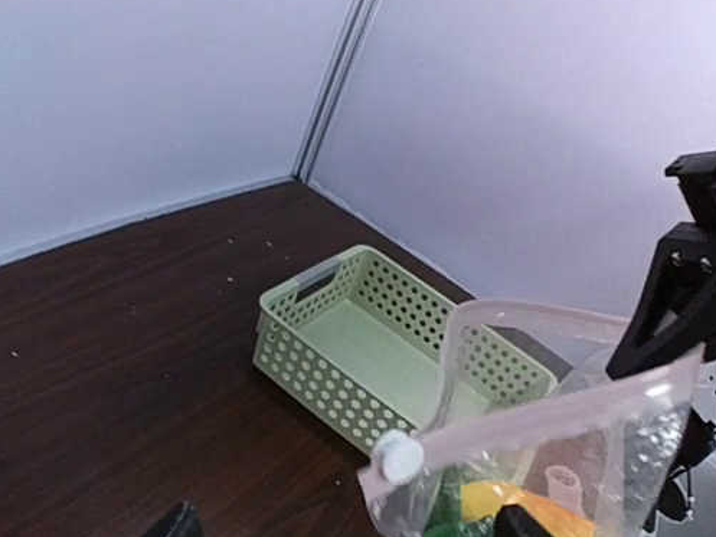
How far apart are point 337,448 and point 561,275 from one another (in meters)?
0.497

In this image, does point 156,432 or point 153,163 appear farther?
point 153,163

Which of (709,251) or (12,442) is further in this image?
(12,442)

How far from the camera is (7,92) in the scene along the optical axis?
1.262ft

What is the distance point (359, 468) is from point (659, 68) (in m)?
0.675

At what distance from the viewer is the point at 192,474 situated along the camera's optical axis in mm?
362

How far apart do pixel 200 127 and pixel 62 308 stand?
1.116ft

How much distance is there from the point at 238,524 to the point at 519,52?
73.2 centimetres

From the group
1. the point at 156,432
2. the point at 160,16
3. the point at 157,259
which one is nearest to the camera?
the point at 156,432

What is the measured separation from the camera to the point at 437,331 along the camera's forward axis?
587 millimetres

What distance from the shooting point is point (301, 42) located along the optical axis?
732 mm

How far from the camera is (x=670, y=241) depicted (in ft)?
0.633

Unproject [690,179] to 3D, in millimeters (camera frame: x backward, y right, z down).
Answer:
(-183, 151, -41)

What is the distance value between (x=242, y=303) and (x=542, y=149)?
50.9 cm

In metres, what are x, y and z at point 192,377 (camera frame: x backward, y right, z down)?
(-0.448, -0.162, 0.107)

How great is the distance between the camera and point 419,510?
6.08 inches

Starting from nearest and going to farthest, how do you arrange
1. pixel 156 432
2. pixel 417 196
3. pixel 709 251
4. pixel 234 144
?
pixel 709 251 < pixel 156 432 < pixel 234 144 < pixel 417 196

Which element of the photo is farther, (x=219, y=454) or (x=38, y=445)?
(x=219, y=454)

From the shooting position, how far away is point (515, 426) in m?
0.149

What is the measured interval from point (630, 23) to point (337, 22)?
484 mm

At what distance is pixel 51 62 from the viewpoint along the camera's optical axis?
1.345 ft

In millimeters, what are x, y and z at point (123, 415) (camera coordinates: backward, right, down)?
(-381, -207, 129)

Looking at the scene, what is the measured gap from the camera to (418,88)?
0.792m
